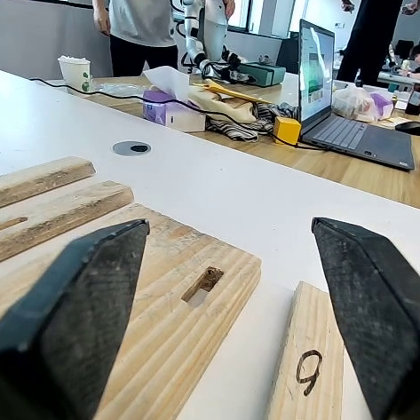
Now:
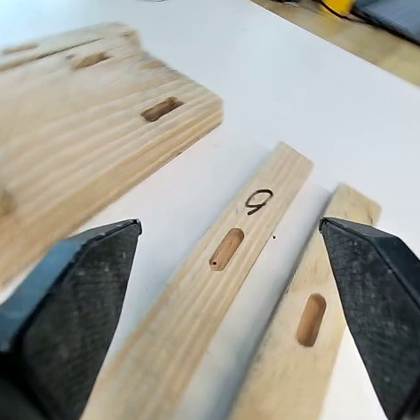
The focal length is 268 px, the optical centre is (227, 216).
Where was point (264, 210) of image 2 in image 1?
[320, 383]
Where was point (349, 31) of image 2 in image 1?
[305, 157]
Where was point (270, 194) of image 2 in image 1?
[318, 357]
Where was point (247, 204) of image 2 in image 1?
[299, 379]
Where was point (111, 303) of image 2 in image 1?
on the gripper
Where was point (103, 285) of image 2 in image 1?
on the gripper
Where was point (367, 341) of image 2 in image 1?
on the gripper
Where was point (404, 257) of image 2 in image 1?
on the gripper
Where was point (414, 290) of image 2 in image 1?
on the gripper
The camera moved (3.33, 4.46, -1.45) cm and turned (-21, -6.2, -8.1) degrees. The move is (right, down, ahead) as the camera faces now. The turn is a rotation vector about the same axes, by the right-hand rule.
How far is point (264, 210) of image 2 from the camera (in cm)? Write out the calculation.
Same point in image 1: (320, 383)
Lens distortion: small
Without the rotation = (320, 383) rotated by (21, 6.2, 8.1) degrees = (322, 283)
Parallax in y = 283 - 210 = 73 px
Pixels from centre = 283 - 216 = 67 px
Depth = (focal length · move down - pixels from centre · move ahead) / parallax = (268 · 4.46 - 67 · (-1.45)) / 73 = (1195.28 - (-97.15)) / 73 = 1292.43 / 73 = 17.7 cm
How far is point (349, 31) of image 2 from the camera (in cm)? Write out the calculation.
Same point in image 1: (305, 157)
Lens distortion: small
Without the rotation = (305, 157) rotated by (21, 6.2, 8.1) degrees = (371, 51)
Parallax in x = 371 - 349 = 22 px
Pixels from centre = 371 - 227 = 144 px
Depth = (focal length · move right - pixels from centre · move ahead) / parallax = (268 · 3.33 - 144 · (-1.45)) / 22 = (892.44 - (-208.8)) / 22 = 1101.24 / 22 = 50.1 cm
